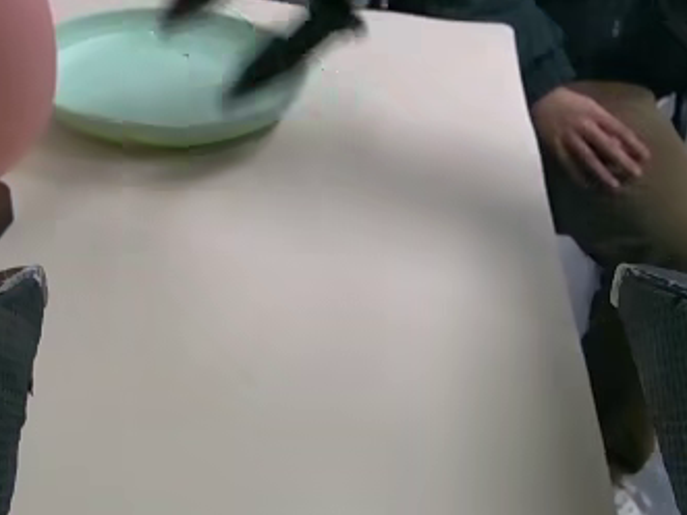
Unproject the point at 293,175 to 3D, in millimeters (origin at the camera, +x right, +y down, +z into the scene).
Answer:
(-30, -48, 475)

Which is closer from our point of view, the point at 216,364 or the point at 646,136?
the point at 216,364

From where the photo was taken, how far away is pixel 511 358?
378 mm

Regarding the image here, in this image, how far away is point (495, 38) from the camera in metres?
0.70

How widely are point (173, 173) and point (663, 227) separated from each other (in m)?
0.65

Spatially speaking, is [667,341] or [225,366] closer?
[667,341]

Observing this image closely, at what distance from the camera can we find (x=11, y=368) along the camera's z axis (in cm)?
8.8

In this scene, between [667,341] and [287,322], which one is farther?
[287,322]

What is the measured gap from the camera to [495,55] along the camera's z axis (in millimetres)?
667

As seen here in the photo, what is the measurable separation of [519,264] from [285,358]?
144 mm

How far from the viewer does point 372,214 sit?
0.45 meters

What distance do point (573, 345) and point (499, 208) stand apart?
0.11 meters

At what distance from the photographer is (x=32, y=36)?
321 mm

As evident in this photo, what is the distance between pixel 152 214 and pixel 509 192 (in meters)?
0.21

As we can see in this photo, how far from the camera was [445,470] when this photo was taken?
1.055 ft

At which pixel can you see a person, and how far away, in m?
(627, 117), 1.009 m

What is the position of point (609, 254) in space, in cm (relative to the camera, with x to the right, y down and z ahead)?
(30.3, -0.4, 97.9)

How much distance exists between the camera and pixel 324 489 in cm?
30.6
